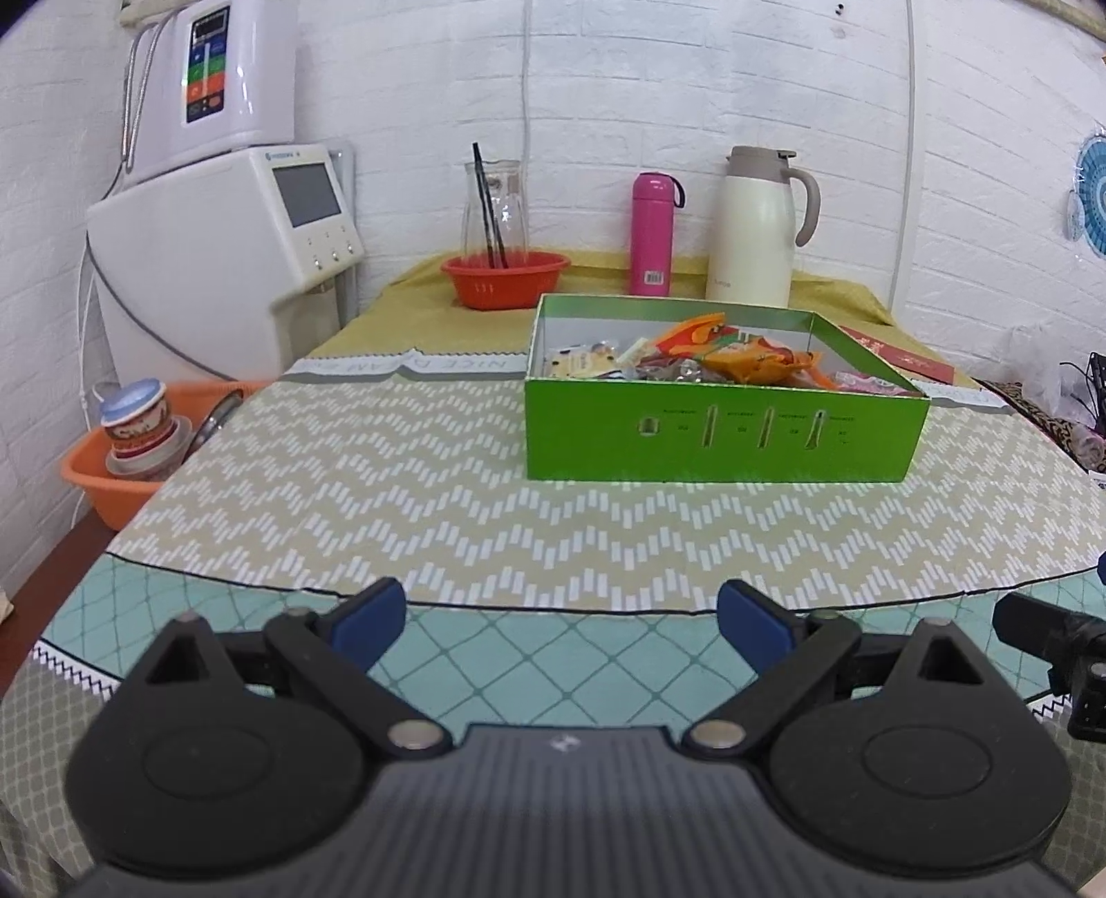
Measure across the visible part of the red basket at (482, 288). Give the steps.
Real size ≈ 14.4 cm
Edges: (454, 285), (559, 277)
Size in the image = √((559 - 454)² + (285 - 277)²) = 105 px
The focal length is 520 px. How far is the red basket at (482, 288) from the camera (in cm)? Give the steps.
Distance = focal length · real size / size in the image = 520 · 14.4 / 105 = 71.3 cm
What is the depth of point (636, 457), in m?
0.314
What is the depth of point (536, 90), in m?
0.647
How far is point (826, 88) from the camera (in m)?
0.606
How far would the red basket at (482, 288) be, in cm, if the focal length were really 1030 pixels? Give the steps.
Distance = focal length · real size / size in the image = 1030 · 14.4 / 105 = 141.3 cm
